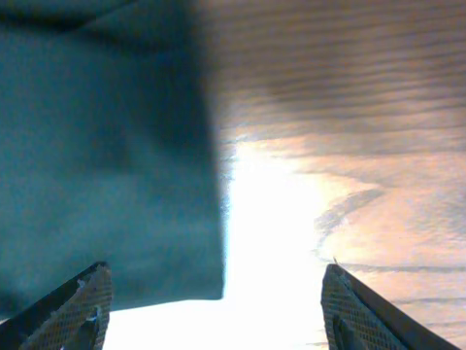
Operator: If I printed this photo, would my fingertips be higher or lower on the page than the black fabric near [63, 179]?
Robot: lower
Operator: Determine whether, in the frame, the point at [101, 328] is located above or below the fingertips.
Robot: below
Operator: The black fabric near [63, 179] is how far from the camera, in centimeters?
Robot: about 16.6 centimetres
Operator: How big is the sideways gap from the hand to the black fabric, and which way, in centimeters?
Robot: 8.2 centimetres to the left
